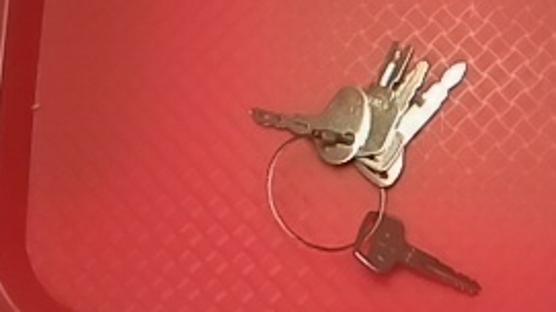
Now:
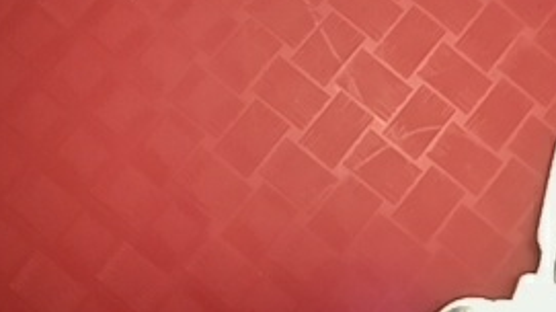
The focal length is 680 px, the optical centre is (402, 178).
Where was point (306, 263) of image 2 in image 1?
[304, 72]
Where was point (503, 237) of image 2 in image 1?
[369, 71]
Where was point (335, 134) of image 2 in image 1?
[320, 32]
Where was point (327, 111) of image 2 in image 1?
[318, 24]
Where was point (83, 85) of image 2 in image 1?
[243, 8]
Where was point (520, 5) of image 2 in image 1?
out of view
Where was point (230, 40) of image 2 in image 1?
out of view
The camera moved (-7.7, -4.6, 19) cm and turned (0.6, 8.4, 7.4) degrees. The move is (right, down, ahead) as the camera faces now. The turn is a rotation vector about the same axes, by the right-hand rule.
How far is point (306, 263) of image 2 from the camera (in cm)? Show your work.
Match in image 1: (304, 72)
Lens distortion: small
Without the rotation = (304, 72) rotated by (-0.6, -8.4, -7.4) degrees = (187, 96)
Parallax in y = 96 - 263 = -167 px
Pixels from centre = 96 - 178 = -82 px
Depth = (focal length · move down - pixels from centre · move ahead) / parallax = (680 · (-4.6) - (-82) · 19) / (-167) = (-3128 - (-1558)) / (-167) = -1570 / (-167) = 9.4 cm
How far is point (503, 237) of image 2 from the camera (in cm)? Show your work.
Match in image 1: (369, 71)
Lens distortion: small
Without the rotation = (369, 71) rotated by (-0.6, -8.4, -7.4) degrees = (255, 88)
Parallax in x = 255 - 503 = -248 px
Pixels from centre = 255 - 402 = -147 px
Depth = (focal length · move right - pixels from centre · move ahead) / parallax = (680 · (-7.7) - (-147) · 19) / (-248) = (-5236 - (-2793)) / (-248) = -2443 / (-248) = 9.9 cm
